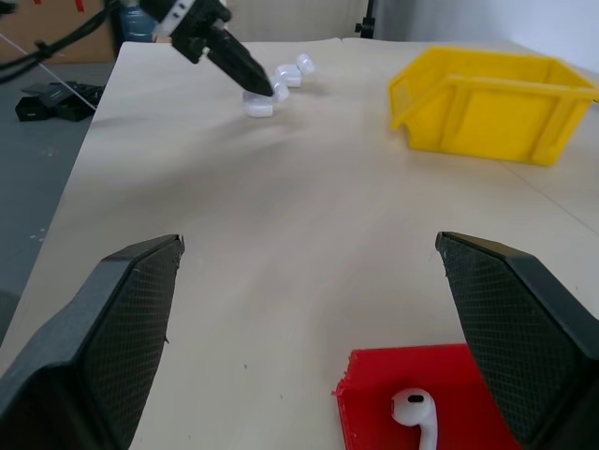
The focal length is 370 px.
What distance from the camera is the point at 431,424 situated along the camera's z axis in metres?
0.17

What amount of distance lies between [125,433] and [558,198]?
0.41 m

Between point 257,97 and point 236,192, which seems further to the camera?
point 257,97

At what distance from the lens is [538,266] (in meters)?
0.07

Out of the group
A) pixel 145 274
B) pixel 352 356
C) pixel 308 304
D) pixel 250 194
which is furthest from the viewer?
pixel 250 194

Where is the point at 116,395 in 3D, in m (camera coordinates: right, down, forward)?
(-0.030, 0.029, 0.063)

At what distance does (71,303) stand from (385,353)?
0.473 ft

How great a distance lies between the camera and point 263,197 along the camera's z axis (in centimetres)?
32.3

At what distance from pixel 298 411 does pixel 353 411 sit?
0.089ft

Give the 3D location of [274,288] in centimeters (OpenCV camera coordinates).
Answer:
(-1.3, 4.3, 24.4)

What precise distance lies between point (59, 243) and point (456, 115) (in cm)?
37.3

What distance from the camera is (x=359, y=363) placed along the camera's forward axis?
0.574ft

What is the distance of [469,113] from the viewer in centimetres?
37.1

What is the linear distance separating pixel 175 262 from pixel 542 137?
1.357 feet

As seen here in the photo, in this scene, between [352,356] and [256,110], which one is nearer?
[352,356]

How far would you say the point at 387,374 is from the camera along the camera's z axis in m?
0.18

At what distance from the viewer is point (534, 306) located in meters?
0.06

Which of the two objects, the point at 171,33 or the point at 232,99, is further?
the point at 232,99

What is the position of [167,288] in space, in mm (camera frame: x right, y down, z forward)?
(-31, 16, 89)

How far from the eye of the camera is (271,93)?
0.43m

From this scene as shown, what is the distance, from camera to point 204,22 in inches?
14.06

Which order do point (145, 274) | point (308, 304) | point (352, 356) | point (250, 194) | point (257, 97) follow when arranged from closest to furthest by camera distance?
point (145, 274) < point (352, 356) < point (308, 304) < point (250, 194) < point (257, 97)
